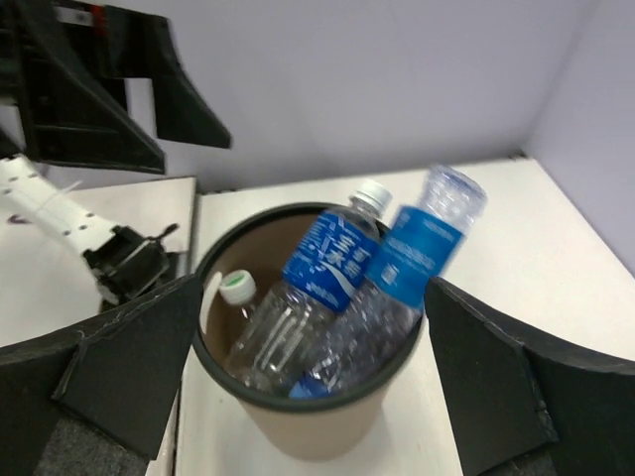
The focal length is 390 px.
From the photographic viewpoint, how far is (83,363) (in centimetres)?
7.9

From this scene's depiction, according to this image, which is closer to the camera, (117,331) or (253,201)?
(117,331)

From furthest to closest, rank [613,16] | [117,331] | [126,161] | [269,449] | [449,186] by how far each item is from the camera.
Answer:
[613,16], [269,449], [449,186], [126,161], [117,331]

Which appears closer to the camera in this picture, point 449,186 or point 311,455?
point 449,186

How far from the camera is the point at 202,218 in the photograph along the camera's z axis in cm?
72.0

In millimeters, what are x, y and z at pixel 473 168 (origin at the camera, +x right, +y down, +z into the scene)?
(307, -140, 808)

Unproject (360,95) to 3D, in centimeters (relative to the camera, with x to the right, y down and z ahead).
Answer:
(6.3, -25.6, 71.1)

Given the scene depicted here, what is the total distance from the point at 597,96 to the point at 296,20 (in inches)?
20.22

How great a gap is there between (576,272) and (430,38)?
18.03 inches

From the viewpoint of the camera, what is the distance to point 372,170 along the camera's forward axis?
842 millimetres

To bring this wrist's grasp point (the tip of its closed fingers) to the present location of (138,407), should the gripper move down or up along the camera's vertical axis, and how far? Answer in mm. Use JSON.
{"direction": "down", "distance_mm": 26}

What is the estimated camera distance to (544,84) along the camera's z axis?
0.754 metres

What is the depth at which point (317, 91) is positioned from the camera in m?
0.691

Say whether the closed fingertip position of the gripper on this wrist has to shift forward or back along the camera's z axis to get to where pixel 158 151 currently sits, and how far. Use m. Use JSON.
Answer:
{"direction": "forward", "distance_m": 0.101}

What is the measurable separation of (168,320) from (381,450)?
1.389 ft

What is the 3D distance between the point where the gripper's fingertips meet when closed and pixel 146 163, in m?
0.165

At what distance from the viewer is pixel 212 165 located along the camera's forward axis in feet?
2.529

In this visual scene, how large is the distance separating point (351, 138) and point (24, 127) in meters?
0.600

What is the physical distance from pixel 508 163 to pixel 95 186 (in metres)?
0.844

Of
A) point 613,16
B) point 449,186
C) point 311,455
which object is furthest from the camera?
point 613,16

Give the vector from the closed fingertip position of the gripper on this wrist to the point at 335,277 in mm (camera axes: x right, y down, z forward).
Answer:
(14, 15, 169)

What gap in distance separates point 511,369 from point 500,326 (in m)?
0.016

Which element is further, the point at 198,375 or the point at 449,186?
the point at 198,375

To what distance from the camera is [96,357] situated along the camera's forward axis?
0.276 feet

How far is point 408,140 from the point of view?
0.801m

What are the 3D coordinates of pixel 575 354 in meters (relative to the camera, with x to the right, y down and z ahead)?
(0.049, 0.023, 0.076)

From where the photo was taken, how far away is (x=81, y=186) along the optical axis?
75.8cm
